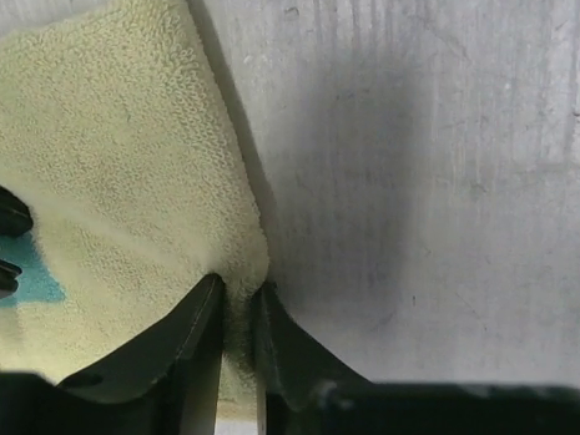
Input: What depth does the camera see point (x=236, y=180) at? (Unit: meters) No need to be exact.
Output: 0.13
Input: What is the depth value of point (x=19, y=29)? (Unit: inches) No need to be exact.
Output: 5
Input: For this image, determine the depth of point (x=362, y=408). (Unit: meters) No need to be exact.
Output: 0.03
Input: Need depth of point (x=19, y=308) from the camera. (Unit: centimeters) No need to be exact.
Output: 18
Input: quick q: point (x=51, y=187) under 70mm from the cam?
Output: no
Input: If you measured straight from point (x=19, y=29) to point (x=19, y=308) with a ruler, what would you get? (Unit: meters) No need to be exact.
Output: 0.10
